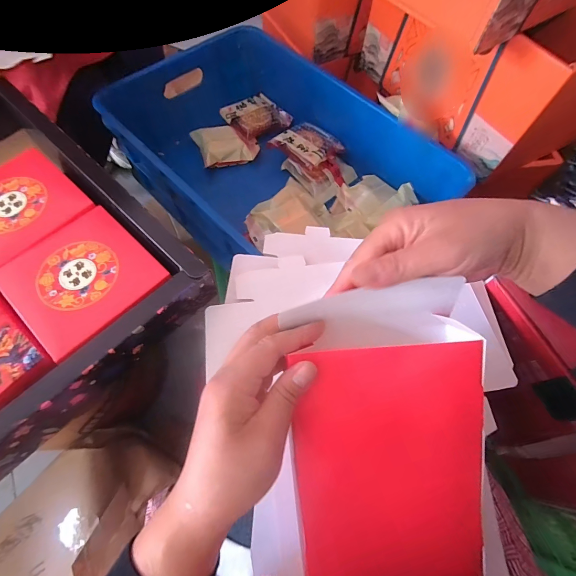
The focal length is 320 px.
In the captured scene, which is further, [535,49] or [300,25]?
[300,25]

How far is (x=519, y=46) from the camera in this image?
1.318 ft

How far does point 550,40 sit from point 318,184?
0.414m

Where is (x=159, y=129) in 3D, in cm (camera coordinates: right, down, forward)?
(-25.6, -31.5, 63.9)

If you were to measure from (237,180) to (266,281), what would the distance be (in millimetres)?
377

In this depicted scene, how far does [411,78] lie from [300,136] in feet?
0.706

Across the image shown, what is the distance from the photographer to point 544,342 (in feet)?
1.092

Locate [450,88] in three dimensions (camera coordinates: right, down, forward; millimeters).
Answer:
(256, -314, 506)

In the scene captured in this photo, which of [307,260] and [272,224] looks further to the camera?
[272,224]

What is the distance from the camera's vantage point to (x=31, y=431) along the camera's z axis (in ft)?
0.911

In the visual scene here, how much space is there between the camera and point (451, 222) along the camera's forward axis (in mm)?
196

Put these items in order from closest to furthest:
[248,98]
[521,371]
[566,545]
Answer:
[521,371], [566,545], [248,98]

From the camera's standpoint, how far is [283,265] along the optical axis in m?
0.379

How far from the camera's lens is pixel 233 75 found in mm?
673

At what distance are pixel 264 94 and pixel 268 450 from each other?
0.735 metres

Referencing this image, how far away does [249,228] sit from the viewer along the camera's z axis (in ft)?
1.770

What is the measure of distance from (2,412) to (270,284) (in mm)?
263

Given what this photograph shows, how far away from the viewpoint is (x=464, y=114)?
19.82 inches

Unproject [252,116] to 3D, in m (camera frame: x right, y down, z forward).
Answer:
(-0.074, -0.360, 0.673)

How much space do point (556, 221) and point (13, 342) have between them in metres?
0.436

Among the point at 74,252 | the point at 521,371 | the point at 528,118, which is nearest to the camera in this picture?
the point at 74,252

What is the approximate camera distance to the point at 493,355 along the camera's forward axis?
334 mm

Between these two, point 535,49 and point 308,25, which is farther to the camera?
point 308,25
